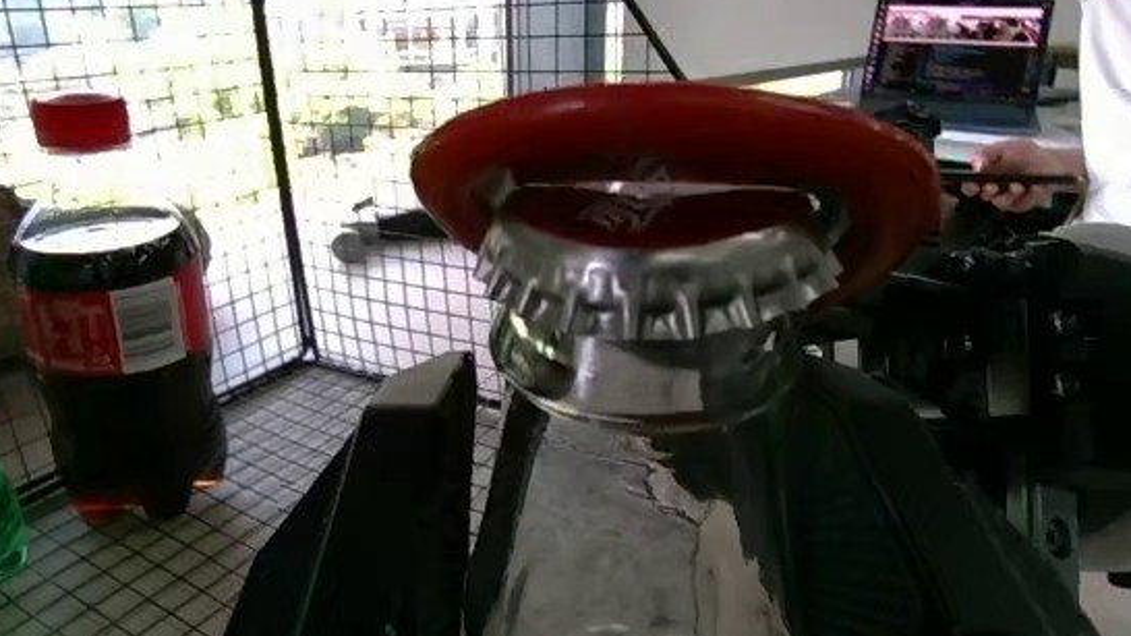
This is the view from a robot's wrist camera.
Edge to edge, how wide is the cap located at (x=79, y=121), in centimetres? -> From the image, the width of the cap located at (x=79, y=121) is estimated at 1.9 cm.
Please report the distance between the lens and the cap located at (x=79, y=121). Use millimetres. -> From the lens, the cap located at (x=79, y=121) is about 268 mm away.
